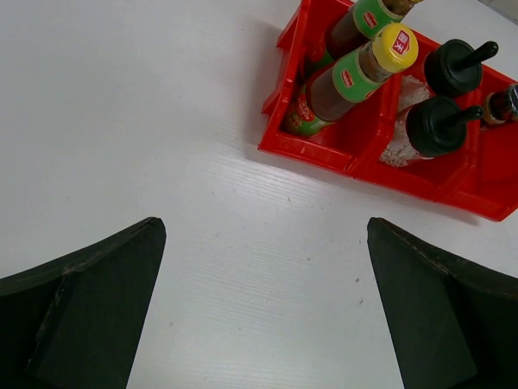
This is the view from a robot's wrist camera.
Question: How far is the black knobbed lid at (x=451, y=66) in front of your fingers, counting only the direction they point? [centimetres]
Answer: 25.0

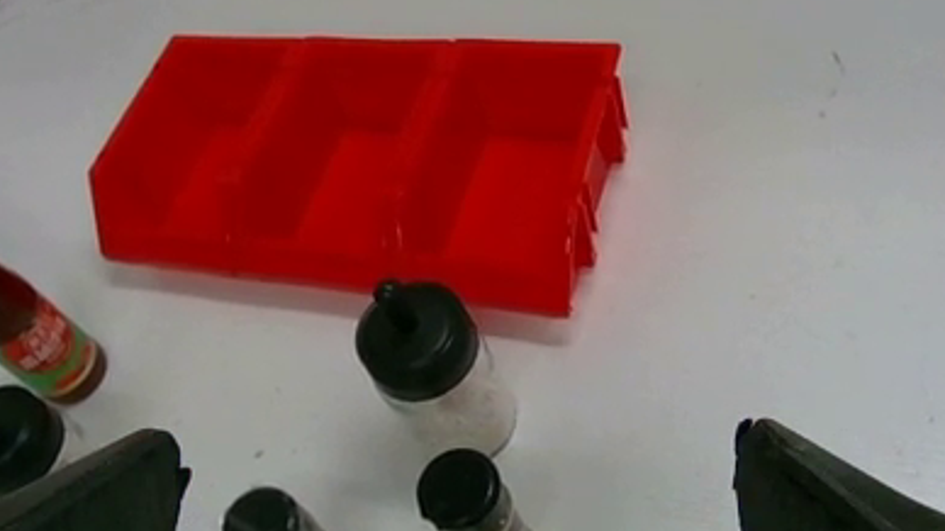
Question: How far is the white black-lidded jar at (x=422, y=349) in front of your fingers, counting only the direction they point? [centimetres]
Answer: 22.2

